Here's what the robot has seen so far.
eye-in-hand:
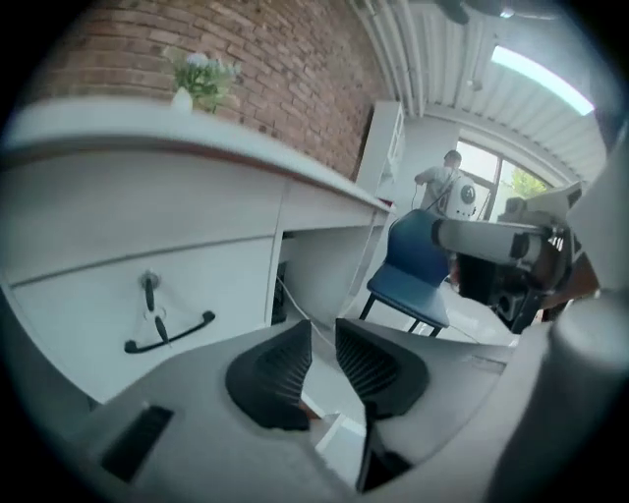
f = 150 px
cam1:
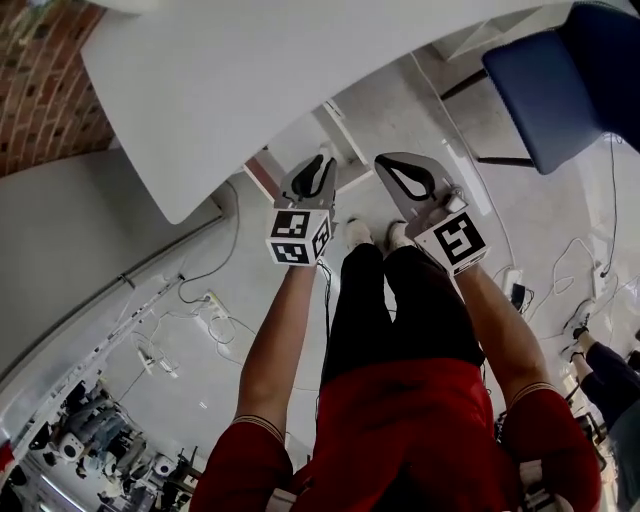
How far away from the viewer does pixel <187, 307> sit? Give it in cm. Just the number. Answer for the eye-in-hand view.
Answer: 12.9
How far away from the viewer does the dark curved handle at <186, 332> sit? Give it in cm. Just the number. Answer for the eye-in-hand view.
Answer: 13.2
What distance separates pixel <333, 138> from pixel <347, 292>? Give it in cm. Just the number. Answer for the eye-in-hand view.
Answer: 111.6
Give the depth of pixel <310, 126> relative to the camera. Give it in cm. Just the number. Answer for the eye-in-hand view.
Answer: 77.1
